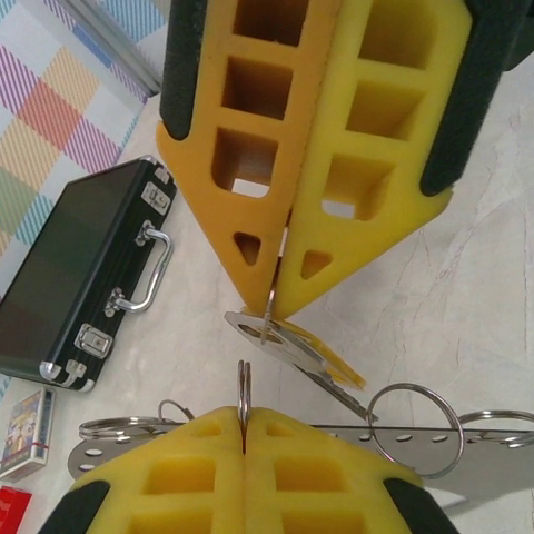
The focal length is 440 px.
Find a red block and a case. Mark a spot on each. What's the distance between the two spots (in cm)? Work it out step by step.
Red block: pixel (6, 514), depth ≈ 43.6 cm
Case: pixel (50, 333), depth ≈ 46.9 cm
Offset in the image plane ≈ 18.1 cm
Depth offset = 46.9 − 43.6 = 3.3 cm
Distance = √(offset in the image plane² + depth offset²) = √(18.1² + 3.3²) = 18.4 cm
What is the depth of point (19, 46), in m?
0.707
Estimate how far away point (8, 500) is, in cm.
44.4
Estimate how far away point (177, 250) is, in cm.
52.7
